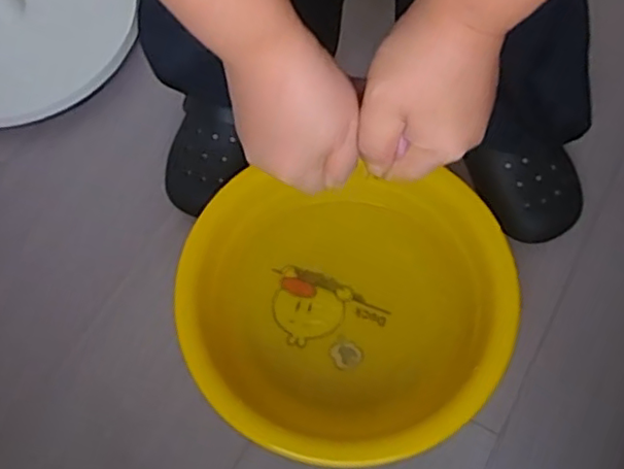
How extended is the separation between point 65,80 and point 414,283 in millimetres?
457

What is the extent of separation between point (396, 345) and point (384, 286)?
58 mm

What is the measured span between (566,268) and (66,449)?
0.516 m

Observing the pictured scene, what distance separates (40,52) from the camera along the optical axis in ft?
2.454

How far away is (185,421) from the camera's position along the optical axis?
0.606 m

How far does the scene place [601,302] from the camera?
2.049 ft

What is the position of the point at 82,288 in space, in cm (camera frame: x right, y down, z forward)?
(-23.4, 5.5, 66.0)

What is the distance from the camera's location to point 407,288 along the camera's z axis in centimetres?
61.1

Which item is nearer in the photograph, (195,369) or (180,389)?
(195,369)

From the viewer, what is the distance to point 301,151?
0.329 meters

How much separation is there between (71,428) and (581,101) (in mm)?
577

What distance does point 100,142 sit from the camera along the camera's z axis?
2.339ft

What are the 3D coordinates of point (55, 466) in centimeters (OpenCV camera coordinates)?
(-23.7, 21.4, 59.6)

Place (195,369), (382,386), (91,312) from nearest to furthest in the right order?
1. (195,369)
2. (382,386)
3. (91,312)

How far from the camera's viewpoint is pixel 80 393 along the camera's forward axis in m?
0.623

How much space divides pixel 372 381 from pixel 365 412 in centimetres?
3.0

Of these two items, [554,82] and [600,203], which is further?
[600,203]

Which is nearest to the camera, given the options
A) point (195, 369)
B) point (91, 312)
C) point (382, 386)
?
point (195, 369)

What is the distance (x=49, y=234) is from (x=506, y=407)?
493 millimetres

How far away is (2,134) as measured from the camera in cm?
72.4

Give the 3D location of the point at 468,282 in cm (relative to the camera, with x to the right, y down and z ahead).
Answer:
(14.0, 4.4, 57.5)

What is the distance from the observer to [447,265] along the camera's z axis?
0.586 meters
